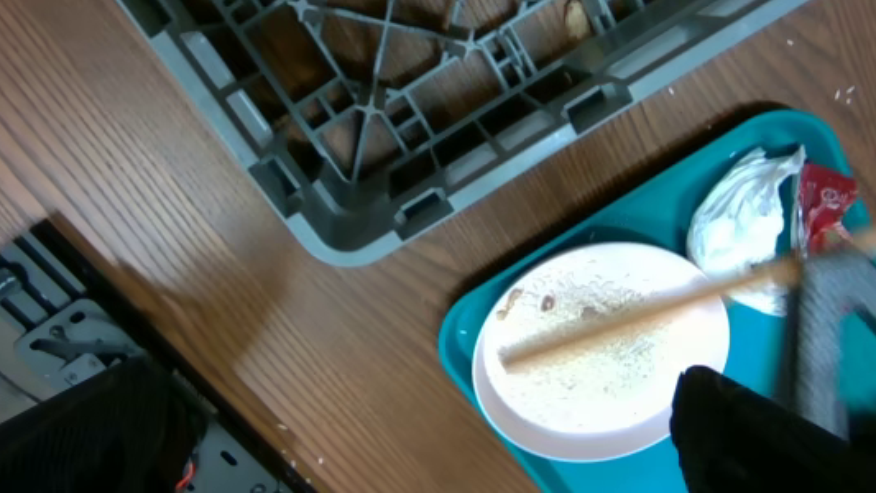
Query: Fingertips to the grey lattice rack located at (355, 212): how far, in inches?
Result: about 8.0 in
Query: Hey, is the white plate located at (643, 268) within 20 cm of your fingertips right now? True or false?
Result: false
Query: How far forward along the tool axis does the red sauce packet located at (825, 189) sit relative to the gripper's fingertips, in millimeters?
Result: about 235 mm
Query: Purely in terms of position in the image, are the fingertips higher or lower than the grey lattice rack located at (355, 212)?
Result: lower
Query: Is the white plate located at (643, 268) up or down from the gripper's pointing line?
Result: down
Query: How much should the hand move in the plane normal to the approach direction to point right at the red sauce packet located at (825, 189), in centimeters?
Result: 25.8 cm to the right / 7.1 cm down
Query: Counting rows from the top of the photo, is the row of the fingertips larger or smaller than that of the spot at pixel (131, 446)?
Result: smaller
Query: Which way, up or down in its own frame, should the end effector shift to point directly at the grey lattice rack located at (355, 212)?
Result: down
